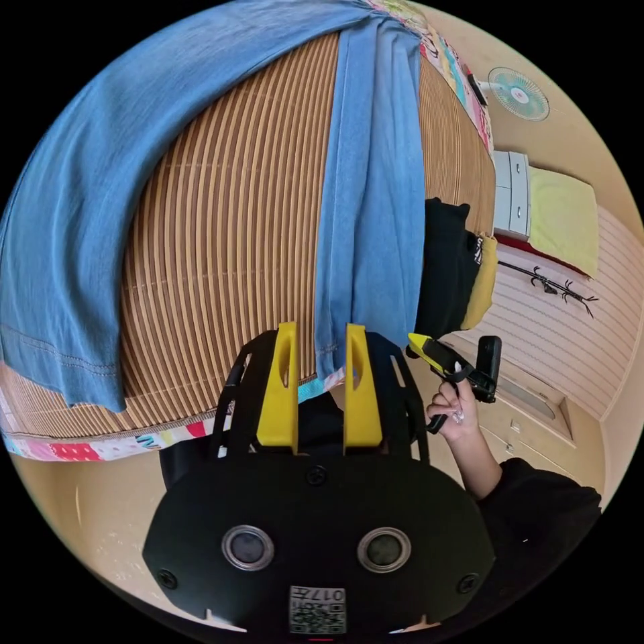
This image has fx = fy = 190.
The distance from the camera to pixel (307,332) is 236 millimeters.
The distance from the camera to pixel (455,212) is 281 millimeters.
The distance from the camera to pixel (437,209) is 285 millimeters.
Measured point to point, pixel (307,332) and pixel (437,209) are 337 millimeters apart.
